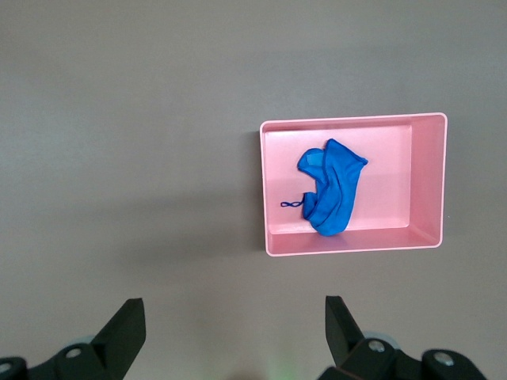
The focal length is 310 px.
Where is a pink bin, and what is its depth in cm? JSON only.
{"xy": [428, 181], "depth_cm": 57.4}
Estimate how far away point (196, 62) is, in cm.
59.4
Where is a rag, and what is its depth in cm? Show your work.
Position in the image: (333, 186)
Edges: (312, 227), (339, 142)
Apparent size = √((339 - 312)² + (227 - 142)²) = 89 px
Physical size ≈ 17.7 cm
Distance from the camera = focal length × physical size / apparent size = 310 × 17.7 / 89 = 61.7 cm
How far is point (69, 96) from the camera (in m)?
0.60
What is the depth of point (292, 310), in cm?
67.3
